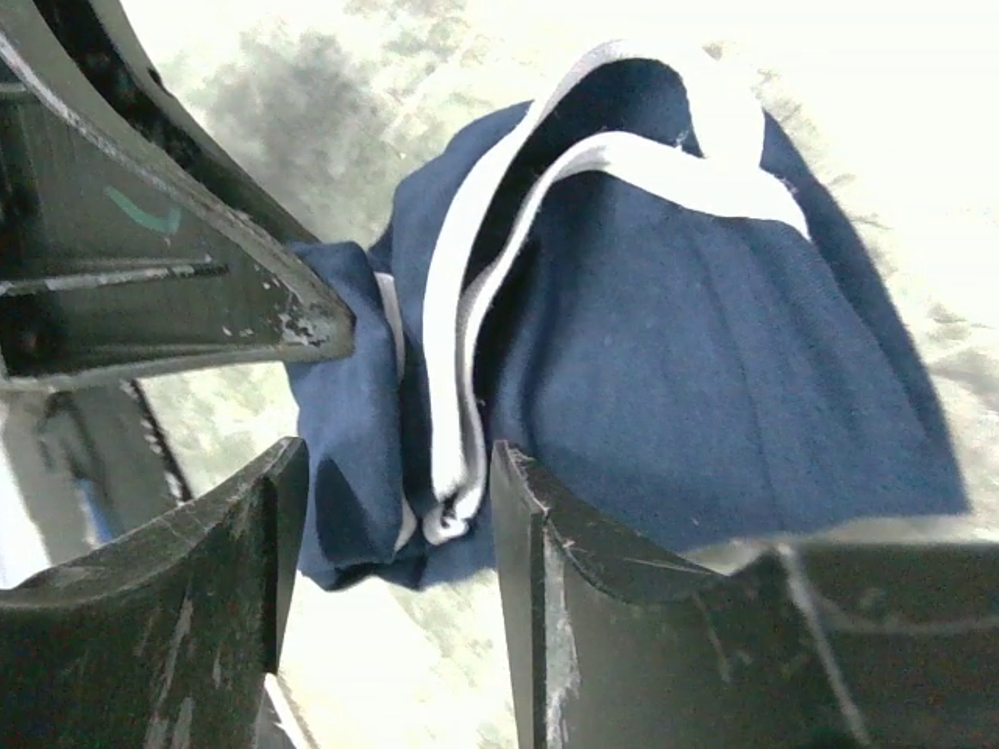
Measure the sideways offset of the cloth at pixel <615, 295> from the jaws. Right 4.4 cm.
What is the distance between the camera and the cloth at pixel <615, 295>? 13.7 cm.
